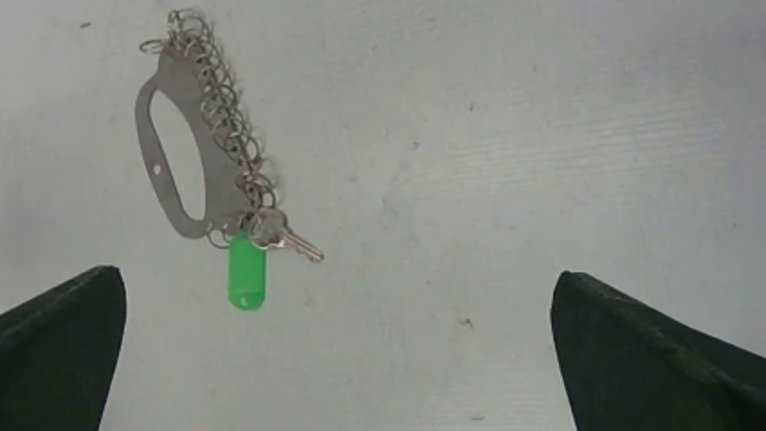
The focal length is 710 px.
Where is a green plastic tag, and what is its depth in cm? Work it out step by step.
Pixel: (244, 256)
Edge pixels: (245, 309), (248, 239)
Size in pixels = √((248 - 245)² + (309 - 239)²) = 70 px
Real size ≈ 4.5 cm
Distance = focal length · real size / size in pixels = 710 · 4.5 / 70 = 45.6 cm
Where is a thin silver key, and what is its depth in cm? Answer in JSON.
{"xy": [273, 233], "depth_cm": 44.7}
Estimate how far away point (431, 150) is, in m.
0.396
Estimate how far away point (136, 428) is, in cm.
50.2
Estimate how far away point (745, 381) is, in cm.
8.5
